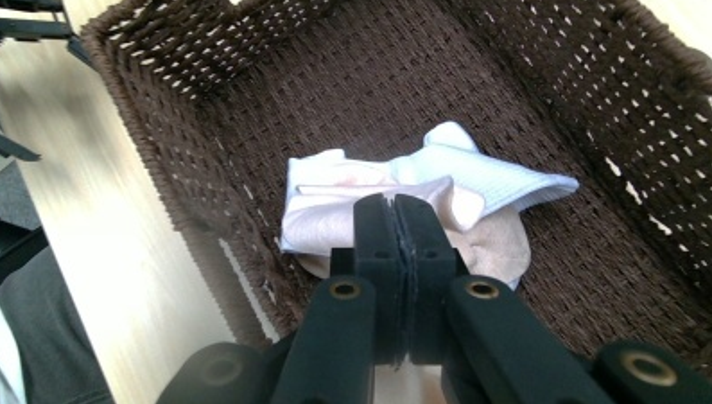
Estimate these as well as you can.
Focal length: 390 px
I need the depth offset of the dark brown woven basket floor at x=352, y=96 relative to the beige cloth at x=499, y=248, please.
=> 0.076 meters.
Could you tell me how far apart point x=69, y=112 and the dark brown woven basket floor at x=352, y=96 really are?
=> 0.284 meters.
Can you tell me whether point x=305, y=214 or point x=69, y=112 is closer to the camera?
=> Point x=305, y=214.
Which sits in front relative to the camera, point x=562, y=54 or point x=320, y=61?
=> Point x=562, y=54.
